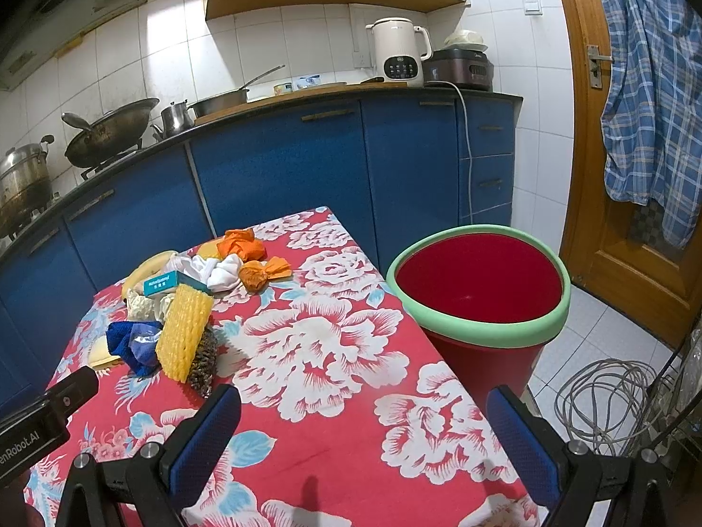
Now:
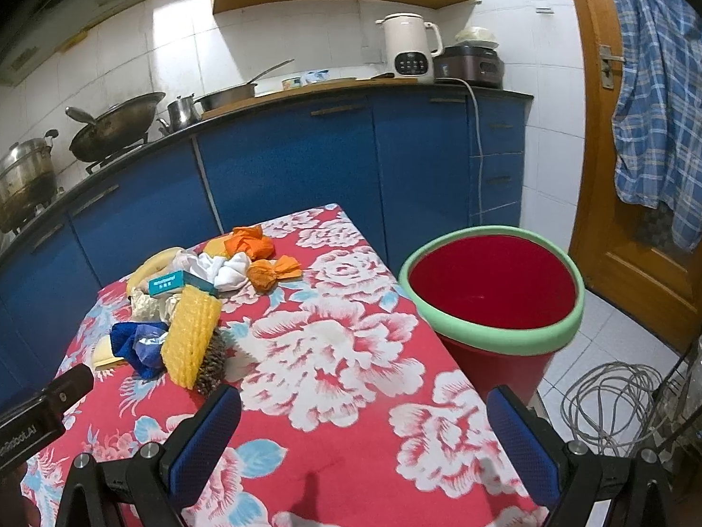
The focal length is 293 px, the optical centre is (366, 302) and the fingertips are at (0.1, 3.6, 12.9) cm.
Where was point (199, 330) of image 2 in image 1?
[191, 326]
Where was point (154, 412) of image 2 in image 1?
[148, 408]
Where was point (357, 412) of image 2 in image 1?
[343, 403]
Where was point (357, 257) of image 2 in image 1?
[345, 257]
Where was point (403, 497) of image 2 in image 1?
[388, 484]
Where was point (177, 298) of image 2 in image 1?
[171, 297]
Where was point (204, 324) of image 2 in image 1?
[196, 320]
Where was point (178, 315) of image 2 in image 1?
[172, 313]
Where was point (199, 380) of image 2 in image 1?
[192, 375]
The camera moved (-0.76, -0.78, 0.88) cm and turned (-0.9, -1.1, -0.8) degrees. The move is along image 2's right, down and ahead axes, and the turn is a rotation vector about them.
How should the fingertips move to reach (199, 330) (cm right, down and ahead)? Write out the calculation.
In image 1: (191, 326)
Lens distortion: too large to triangulate
Depth by eye ~ 19.6 cm
Right of the camera ~ -12.7 cm
Down from the camera ~ 2.1 cm
From the fingertips = (right, down, depth) - fingertips = (-12.7, 2.1, 19.6) - (0.1, 3.6, 12.9) = (-12.8, -1.5, 6.7) cm
If I closed now, would that point be between the fingertips? no
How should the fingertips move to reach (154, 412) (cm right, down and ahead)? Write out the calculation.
In image 1: (148, 408)
Lens distortion: too large to triangulate
Depth by eye ~ 20.7 cm
Right of the camera ~ -20.0 cm
Down from the camera ~ 10.3 cm
From the fingertips = (right, down, depth) - fingertips = (-20.0, 10.3, 20.7) - (0.1, 3.6, 12.9) = (-20.1, 6.7, 7.8) cm
If I closed now, would that point be between the fingertips? no
